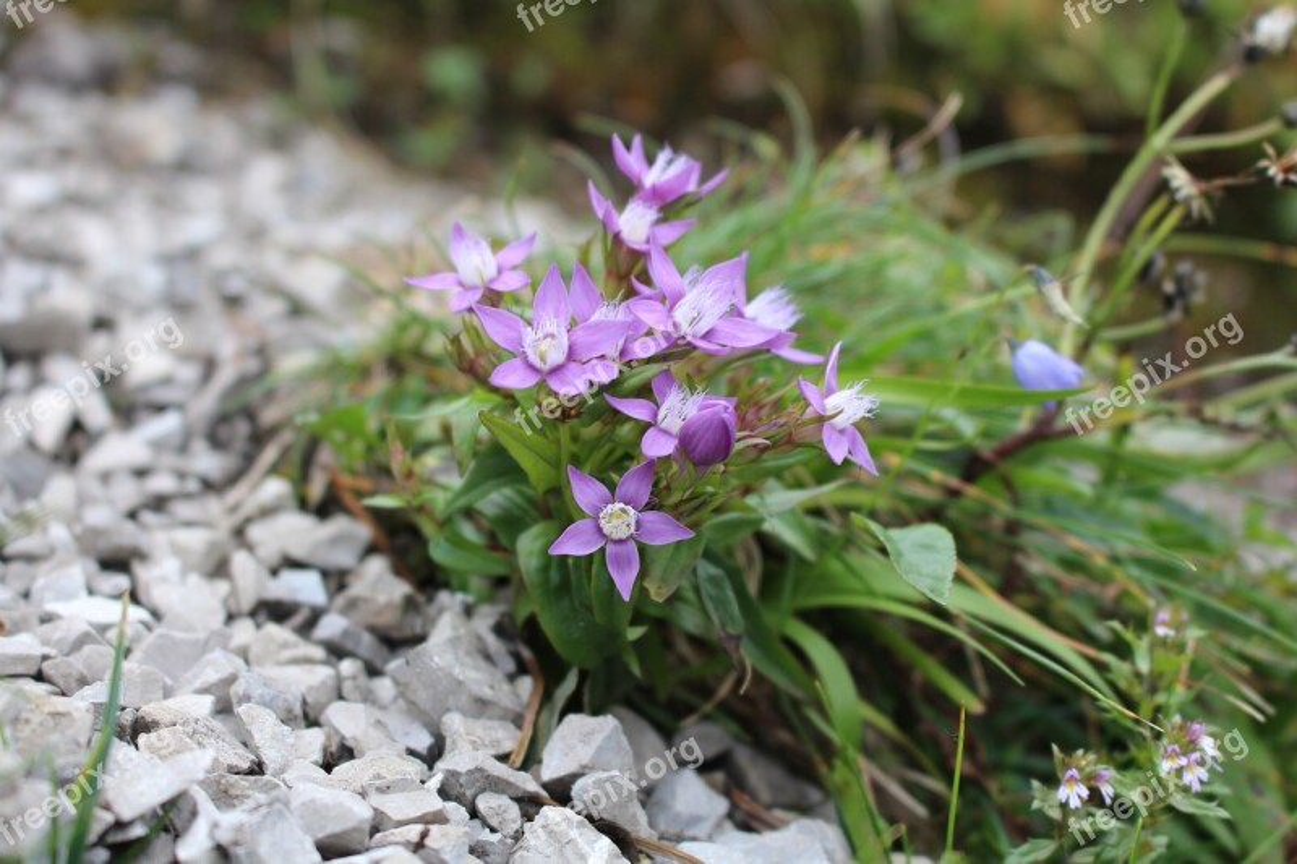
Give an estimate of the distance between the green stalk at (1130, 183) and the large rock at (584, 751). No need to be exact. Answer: 7 inches
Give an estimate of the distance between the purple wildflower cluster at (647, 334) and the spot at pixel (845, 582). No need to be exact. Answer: 3 inches
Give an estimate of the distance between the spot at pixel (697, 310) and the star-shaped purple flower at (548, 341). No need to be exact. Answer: 1 inch
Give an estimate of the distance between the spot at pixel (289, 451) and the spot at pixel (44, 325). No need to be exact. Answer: 3 inches
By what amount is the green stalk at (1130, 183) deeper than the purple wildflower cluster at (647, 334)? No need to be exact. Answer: 3 inches
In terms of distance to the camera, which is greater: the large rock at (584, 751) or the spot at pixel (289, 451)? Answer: the spot at pixel (289, 451)
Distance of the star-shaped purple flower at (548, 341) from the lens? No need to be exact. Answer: 12 inches
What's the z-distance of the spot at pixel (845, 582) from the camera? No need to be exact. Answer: 14 inches
